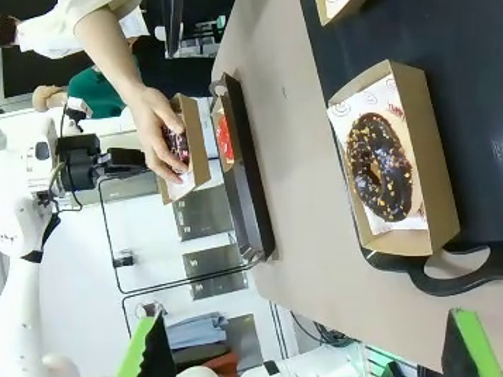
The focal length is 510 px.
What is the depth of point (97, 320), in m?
4.040
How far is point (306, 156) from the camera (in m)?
0.701
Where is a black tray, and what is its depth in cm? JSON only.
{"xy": [445, 16], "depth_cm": 33.5}
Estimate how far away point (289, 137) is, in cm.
74.9
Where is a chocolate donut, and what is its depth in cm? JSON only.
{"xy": [381, 165], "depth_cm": 40.7}
